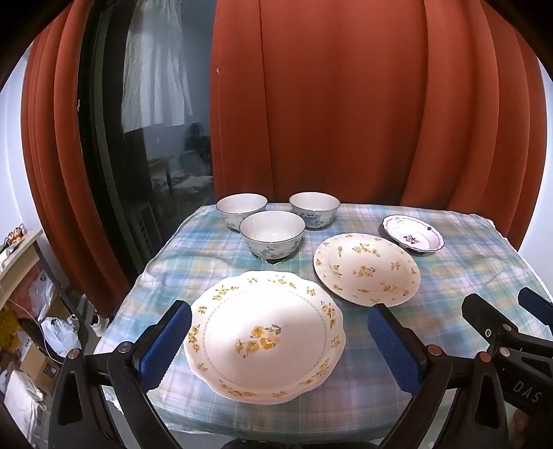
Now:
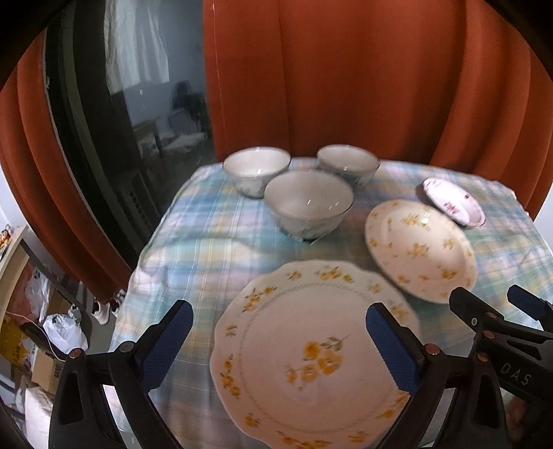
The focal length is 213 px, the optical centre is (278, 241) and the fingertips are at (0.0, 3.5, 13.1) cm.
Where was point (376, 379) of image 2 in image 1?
[303, 356]
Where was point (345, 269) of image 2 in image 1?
[290, 278]
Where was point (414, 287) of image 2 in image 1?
[346, 293]
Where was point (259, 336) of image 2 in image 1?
[221, 318]
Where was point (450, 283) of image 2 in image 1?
[388, 294]
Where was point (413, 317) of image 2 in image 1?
[339, 313]
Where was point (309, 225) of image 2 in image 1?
[267, 247]
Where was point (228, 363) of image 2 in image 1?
[195, 329]
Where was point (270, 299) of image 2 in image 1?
[234, 294]
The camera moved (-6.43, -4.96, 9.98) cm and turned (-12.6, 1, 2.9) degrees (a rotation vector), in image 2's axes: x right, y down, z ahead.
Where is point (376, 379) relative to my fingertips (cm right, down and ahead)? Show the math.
Same point in image 1: (303, 356)
Lens distortion: too large to triangulate
Estimated depth ≈ 16.5 cm
Right of the camera ≈ 9.9 cm
Down from the camera ≈ 14.0 cm
Offset = (right, down, depth) − fingertips = (9.9, 14.0, 16.5) − (0.0, 3.5, 13.1) = (9.9, 10.5, 3.4) cm
Between the fingers? no
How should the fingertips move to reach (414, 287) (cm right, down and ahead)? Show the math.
Same point in image 1: (346, 293)
Lens distortion: too large to triangulate
Estimated depth ≈ 21.3 cm
Right of the camera ≈ 16.2 cm
Down from the camera ≈ 5.5 cm
Offset = (right, down, depth) − fingertips = (16.2, 5.5, 21.3) − (0.0, 3.5, 13.1) = (16.2, 2.0, 8.2) cm
Between the fingers? no
